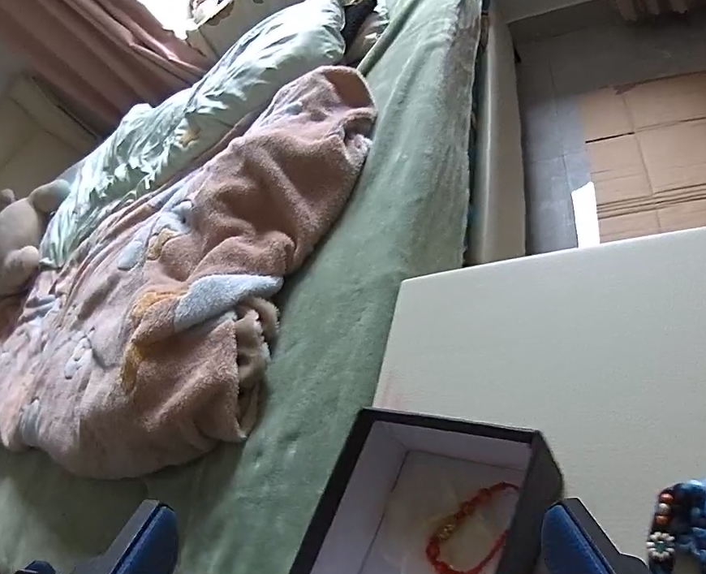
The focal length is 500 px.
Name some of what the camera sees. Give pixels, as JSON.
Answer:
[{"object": "blue bracelet", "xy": [703, 530]}]

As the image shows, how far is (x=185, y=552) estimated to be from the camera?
345mm

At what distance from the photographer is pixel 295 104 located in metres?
0.65

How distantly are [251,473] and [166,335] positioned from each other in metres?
0.14

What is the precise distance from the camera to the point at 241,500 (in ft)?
1.14

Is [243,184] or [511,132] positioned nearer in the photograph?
[243,184]

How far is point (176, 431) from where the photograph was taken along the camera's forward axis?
385mm

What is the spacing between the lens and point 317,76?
679 mm

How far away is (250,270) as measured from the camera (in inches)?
18.91

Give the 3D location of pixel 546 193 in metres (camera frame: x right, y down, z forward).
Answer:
(0.421, -0.216, 1.035)

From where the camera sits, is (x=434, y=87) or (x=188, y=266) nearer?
(x=188, y=266)

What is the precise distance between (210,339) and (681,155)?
3.269ft

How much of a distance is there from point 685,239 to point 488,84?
2.461 feet

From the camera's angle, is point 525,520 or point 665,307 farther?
point 665,307

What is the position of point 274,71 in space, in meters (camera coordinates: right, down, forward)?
(-0.133, -0.378, 0.804)

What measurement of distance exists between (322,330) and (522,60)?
4.732ft

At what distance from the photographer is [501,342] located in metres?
0.31

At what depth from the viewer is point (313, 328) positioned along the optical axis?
0.43 m
